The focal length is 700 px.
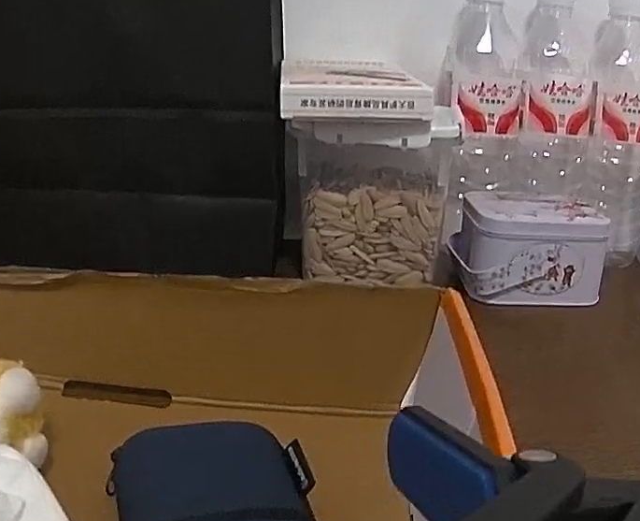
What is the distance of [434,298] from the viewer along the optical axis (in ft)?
1.057

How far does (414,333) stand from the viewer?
12.93 inches

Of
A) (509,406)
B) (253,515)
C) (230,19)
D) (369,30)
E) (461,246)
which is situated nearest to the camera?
(253,515)

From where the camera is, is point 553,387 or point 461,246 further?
point 461,246

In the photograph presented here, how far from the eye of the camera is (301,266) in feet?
1.745

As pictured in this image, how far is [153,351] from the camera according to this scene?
33.8 centimetres

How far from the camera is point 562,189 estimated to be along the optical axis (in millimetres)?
544

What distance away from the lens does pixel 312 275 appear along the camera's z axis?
1.650 feet

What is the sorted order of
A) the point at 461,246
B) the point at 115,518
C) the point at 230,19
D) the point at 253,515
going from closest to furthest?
the point at 253,515 < the point at 115,518 < the point at 230,19 < the point at 461,246

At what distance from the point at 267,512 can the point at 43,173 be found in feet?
1.169

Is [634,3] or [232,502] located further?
[634,3]

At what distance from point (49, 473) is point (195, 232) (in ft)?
0.803

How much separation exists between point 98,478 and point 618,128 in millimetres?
466

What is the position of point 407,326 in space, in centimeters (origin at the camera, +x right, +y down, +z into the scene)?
(4.2, 3.1, 32.8)

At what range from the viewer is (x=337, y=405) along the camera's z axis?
344 millimetres

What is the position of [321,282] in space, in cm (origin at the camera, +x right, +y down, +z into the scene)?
(0.1, 1.0, 32.2)

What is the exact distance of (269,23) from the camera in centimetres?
44.4

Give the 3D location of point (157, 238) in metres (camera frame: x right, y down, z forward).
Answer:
(-0.118, -0.016, 0.498)

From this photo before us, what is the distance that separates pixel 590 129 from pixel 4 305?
0.456 m

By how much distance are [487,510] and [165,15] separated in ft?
1.439

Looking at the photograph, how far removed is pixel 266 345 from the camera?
334 mm

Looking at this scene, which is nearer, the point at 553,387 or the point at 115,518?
the point at 115,518

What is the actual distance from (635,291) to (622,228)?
61 mm
